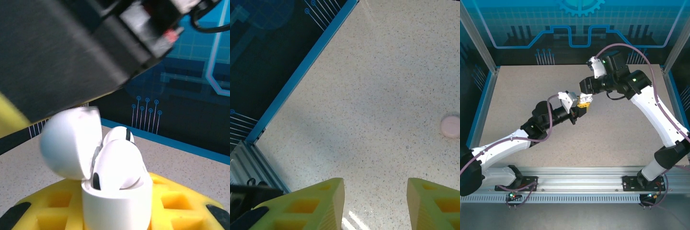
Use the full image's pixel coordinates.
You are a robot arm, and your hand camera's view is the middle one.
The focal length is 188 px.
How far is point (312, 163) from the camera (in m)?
0.52
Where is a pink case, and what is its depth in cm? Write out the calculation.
Pixel: (453, 126)
Edges: (452, 114), (452, 137)
Size in pixels = 137 - 114 = 23 px
Physical size: about 4.9 cm
Depth = focal length * physical size / size in pixels = 188 * 4.9 / 23 = 40.1 cm
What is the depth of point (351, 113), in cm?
53.1
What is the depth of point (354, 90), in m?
0.55
